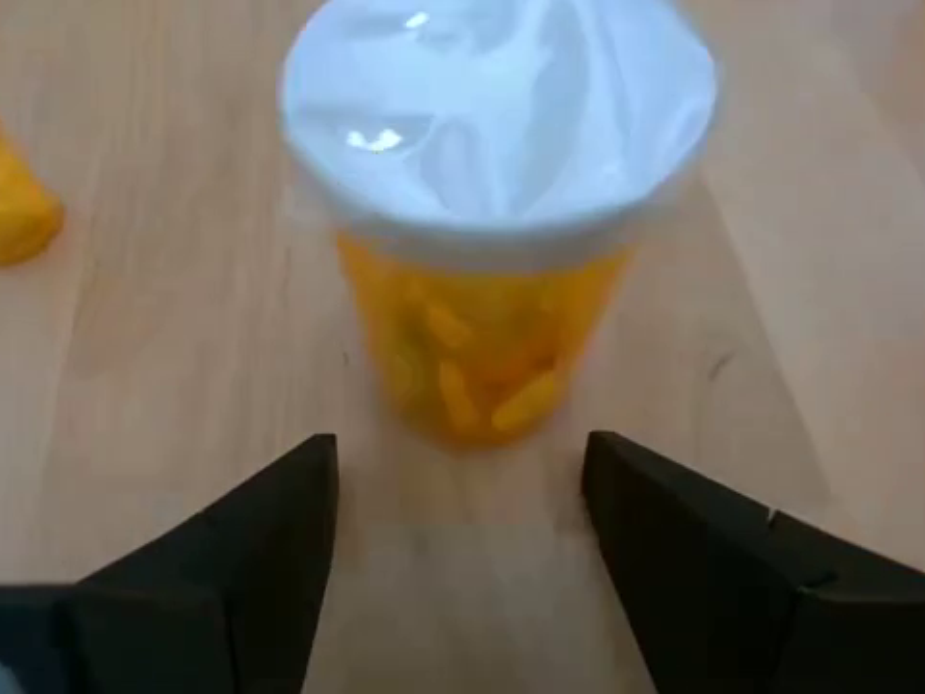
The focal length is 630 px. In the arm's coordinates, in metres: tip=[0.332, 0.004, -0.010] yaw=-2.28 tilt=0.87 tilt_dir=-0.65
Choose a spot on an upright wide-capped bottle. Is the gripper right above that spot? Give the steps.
Upright wide-capped bottle: at (492, 213)
Where the gripper would land: (462, 456)
Error right in the image ≈ 0.002 m
Error up in the image ≈ 0.003 m
Image right, in the arm's axes = (cos(yaw), sin(yaw)) = (cos(-2.28), sin(-2.28)) = (-0.651, -0.759)
Image up, in the arm's axes = (-sin(yaw), cos(yaw)) = (0.759, -0.651)
Move = error right · image right + error up · image up = 0.002 · (-0.651, -0.759) + 0.003 · (0.759, -0.651) = (0.001, -0.003) m
Target = tip + move = (0.332, 0.004) + (0.001, -0.003) = (0.333, 0.001) m
Length of the move = √(0.001² + (-0.003)²) = 0.003 m
Lined up (within 0.02 m)? 0.003 < 0.02, so yes
